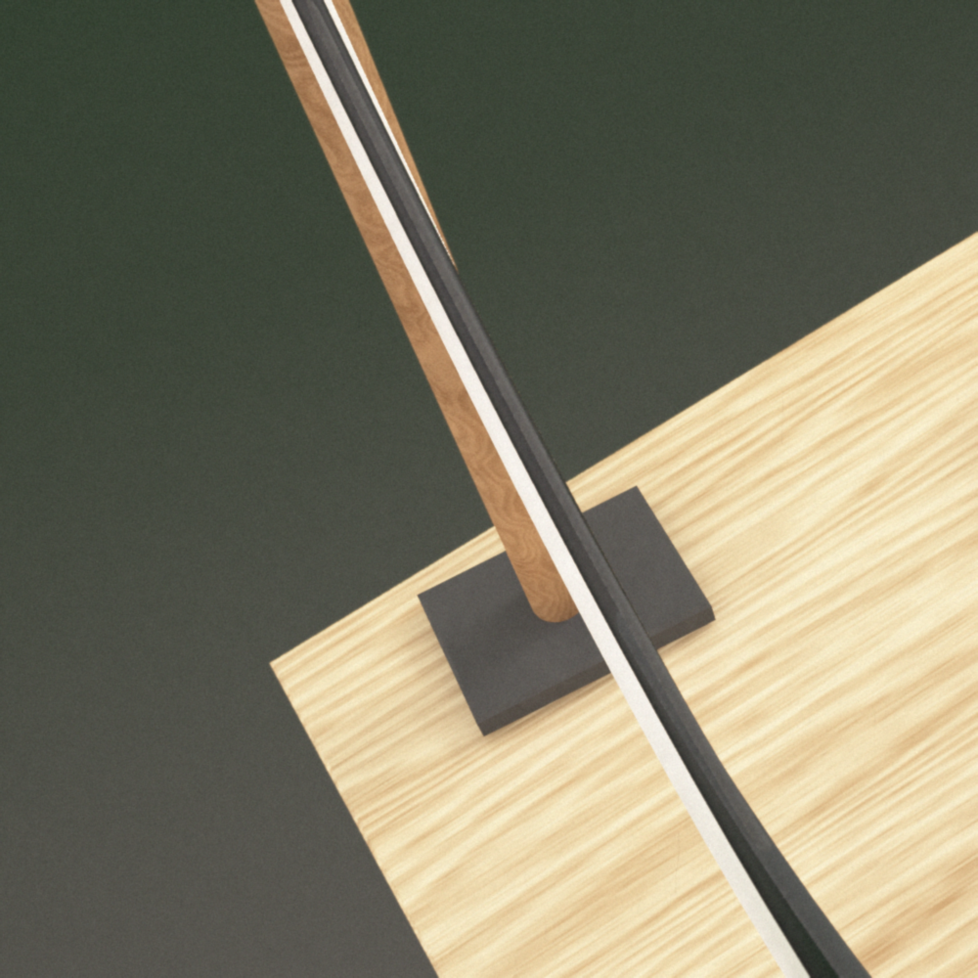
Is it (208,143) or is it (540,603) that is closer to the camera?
(540,603)

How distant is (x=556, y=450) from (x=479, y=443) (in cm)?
120.3

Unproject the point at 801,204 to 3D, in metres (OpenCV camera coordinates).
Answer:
(0.364, -0.331, 1.936)

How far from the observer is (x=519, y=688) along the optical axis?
69.5 cm

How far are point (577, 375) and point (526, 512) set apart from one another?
123.2 centimetres

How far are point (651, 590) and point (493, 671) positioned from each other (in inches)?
2.97

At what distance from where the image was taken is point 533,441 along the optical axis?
429mm

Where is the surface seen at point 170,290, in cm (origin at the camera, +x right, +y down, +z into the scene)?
(-41.0, -25.5, 214.3)

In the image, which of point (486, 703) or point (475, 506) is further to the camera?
point (475, 506)

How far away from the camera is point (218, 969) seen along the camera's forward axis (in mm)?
1550

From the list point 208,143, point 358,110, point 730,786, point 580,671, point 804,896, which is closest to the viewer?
point 804,896

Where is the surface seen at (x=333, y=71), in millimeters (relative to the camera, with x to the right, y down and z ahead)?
(-43, -114, 454)

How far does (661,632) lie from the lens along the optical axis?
69.5cm

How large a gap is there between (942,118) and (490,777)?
4.867 ft

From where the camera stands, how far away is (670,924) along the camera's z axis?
2.073 feet

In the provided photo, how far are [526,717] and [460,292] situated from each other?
299 mm

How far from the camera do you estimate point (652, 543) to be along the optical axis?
72.0 cm

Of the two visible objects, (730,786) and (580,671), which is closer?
(730,786)

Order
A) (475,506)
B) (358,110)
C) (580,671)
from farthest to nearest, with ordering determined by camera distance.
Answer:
(475,506) → (580,671) → (358,110)

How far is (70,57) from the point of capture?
252.8 centimetres

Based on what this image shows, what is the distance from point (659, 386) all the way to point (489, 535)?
1088 millimetres

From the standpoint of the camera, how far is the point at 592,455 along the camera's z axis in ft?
5.895

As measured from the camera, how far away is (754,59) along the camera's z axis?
2110 mm
